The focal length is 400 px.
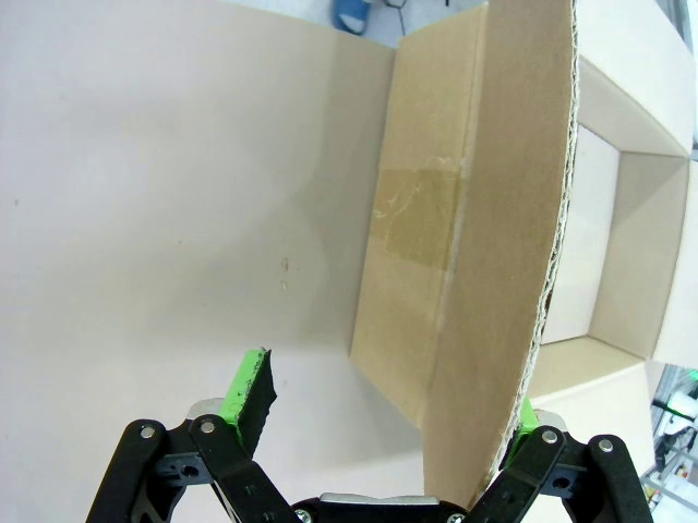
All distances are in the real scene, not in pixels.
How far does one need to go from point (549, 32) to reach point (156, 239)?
0.238m

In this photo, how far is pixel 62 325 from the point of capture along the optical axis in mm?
213

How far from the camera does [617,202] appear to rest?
40.7 cm

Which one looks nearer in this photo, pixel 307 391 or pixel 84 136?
pixel 84 136

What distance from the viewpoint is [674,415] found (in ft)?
3.851

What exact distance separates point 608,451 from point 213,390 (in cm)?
25.2

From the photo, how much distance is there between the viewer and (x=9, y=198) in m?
0.182

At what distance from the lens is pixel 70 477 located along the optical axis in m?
0.228

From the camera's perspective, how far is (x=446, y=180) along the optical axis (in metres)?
0.197

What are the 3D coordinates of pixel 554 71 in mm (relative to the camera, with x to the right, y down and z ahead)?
(71, -68, 113)

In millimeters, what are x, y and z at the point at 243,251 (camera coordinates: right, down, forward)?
(-70, -11, 256)

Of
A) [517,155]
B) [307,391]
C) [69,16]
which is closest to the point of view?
[517,155]

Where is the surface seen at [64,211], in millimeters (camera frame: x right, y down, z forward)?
(-178, -35, 201)

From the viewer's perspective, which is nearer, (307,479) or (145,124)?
(145,124)

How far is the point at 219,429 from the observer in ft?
0.301

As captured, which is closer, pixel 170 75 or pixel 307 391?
pixel 170 75

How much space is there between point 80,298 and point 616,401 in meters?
0.465

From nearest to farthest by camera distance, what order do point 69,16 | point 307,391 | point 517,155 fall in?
point 517,155 < point 69,16 < point 307,391

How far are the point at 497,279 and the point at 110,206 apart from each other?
0.724 feet

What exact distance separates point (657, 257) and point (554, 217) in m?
0.382

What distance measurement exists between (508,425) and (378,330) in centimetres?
15.4

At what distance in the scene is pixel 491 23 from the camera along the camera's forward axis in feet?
0.518

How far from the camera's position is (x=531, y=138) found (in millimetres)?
126
